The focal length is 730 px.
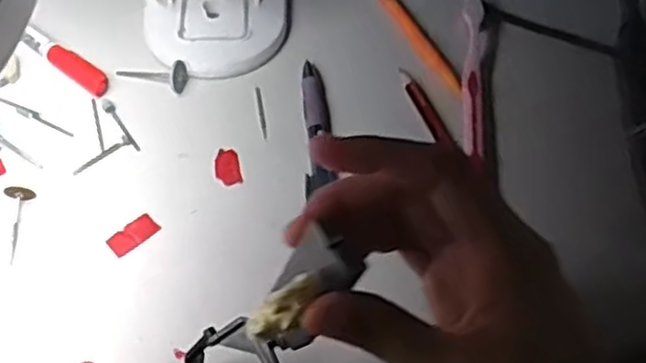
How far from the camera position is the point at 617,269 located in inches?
16.82

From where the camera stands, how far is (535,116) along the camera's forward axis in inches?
18.53

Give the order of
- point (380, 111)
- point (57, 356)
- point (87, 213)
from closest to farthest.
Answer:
1. point (57, 356)
2. point (87, 213)
3. point (380, 111)

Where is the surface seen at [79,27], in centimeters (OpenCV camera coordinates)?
(-16.6, -10.5, 48.0)

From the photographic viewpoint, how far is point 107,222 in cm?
39.6

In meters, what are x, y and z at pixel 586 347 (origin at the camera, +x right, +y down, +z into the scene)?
(0.090, 0.059, 0.272)

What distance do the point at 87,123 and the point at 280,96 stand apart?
122 millimetres

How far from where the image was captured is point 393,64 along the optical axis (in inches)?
19.23

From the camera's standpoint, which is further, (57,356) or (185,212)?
(185,212)

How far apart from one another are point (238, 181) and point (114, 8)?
6.54 inches

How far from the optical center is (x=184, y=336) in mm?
360

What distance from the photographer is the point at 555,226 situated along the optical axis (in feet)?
1.43

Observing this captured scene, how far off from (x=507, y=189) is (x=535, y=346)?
0.603ft

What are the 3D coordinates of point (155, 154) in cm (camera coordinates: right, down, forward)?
(-10.2, -1.7, 42.9)

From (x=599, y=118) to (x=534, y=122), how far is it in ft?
0.12

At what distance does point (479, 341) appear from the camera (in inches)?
10.41

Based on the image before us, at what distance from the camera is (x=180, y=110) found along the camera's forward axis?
45.2cm

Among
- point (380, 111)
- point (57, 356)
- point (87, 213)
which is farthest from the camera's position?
point (380, 111)

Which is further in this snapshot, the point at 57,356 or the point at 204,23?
the point at 204,23

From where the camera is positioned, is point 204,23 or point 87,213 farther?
point 204,23

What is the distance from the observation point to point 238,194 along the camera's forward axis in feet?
1.37

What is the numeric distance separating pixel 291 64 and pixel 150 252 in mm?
162

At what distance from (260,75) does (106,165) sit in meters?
0.12
